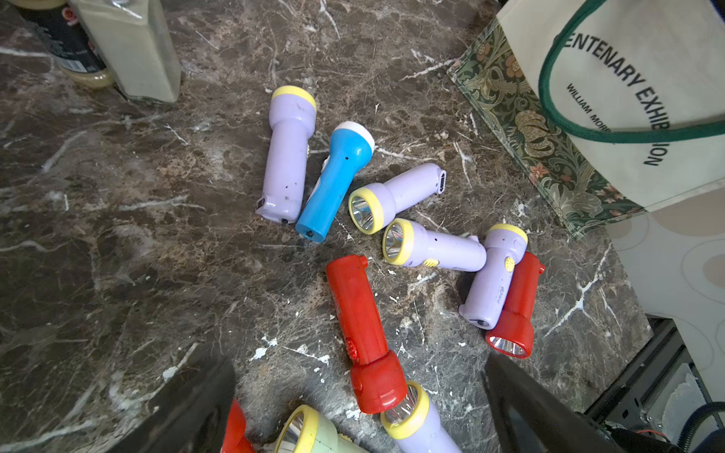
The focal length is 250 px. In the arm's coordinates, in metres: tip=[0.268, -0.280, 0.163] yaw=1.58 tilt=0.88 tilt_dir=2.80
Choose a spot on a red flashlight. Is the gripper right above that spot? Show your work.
Red flashlight: pixel (376, 373)
Going straight down, the gripper lands at: (294, 342)
Error right in the image ~ 0.062 m
Error up in the image ~ -0.021 m
Image right, in the arm's axes = (cos(yaw), sin(yaw)) = (cos(1.58), sin(1.58)) = (-0.009, 1.000)
Image up, in the arm's axes = (-sin(yaw), cos(yaw)) = (-1.000, -0.009)
Move = error right * image right + error up * image up = 0.062 * (-0.009, 1.000) + (-0.021) * (-1.000, -0.009) = (0.020, 0.062) m
Target = tip + move = (0.268, -0.280) + (0.020, 0.062) = (0.288, -0.218) m
Distance to move = sqrt(0.020**2 + 0.062**2) = 0.065 m
Lined up (within 0.02 m)? 0.065 >= 0.02, so no
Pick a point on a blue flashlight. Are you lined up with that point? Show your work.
Blue flashlight: pixel (351, 140)
Going straight down, the gripper lands at: (294, 342)
Error right in the image ~ 0.033 m
Error up in the image ~ 0.176 m
Image right, in the arm's axes = (cos(yaw), sin(yaw)) = (cos(1.58), sin(1.58)) = (-0.009, 1.000)
Image up, in the arm's axes = (-sin(yaw), cos(yaw)) = (-1.000, -0.009)
Move = error right * image right + error up * image up = 0.033 * (-0.009, 1.000) + 0.176 * (-1.000, -0.009) = (-0.176, 0.031) m
Target = tip + move = (0.268, -0.280) + (-0.176, 0.031) = (0.092, -0.249) m
Distance to move = sqrt((-0.176)**2 + 0.031**2) = 0.179 m
Lined up (within 0.02 m)? 0.179 >= 0.02, so no
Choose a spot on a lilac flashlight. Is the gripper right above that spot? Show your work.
Lilac flashlight: pixel (293, 107)
Going straight down, the gripper lands at: (294, 342)
Error right in the image ~ -0.025 m
Error up in the image ~ 0.194 m
Image right, in the arm's axes = (cos(yaw), sin(yaw)) = (cos(1.58), sin(1.58)) = (-0.009, 1.000)
Image up, in the arm's axes = (-sin(yaw), cos(yaw)) = (-1.000, -0.009)
Move = error right * image right + error up * image up = -0.025 * (-0.009, 1.000) + 0.194 * (-1.000, -0.009) = (-0.194, -0.027) m
Target = tip + move = (0.268, -0.280) + (-0.194, -0.027) = (0.074, -0.307) m
Distance to move = sqrt((-0.194)**2 + (-0.027)**2) = 0.196 m
Lined up (within 0.02 m)? 0.196 >= 0.02, so no
